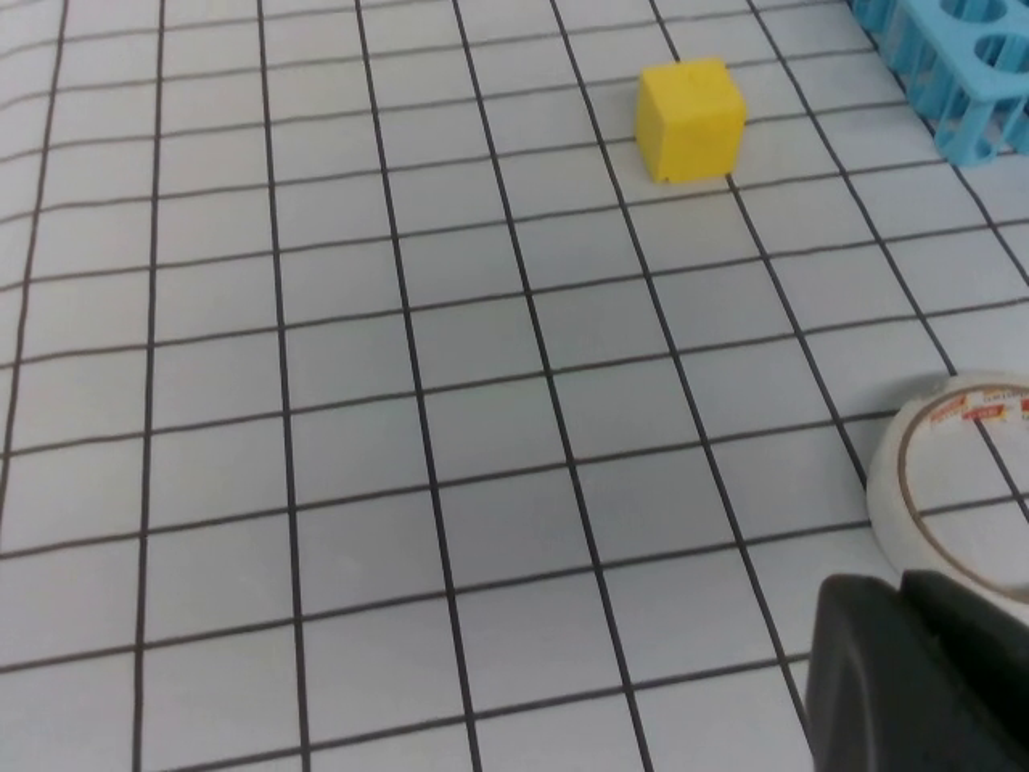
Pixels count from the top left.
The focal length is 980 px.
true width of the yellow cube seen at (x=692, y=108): 49 mm.
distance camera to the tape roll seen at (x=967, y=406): 356 mm.
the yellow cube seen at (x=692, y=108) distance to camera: 423 mm.
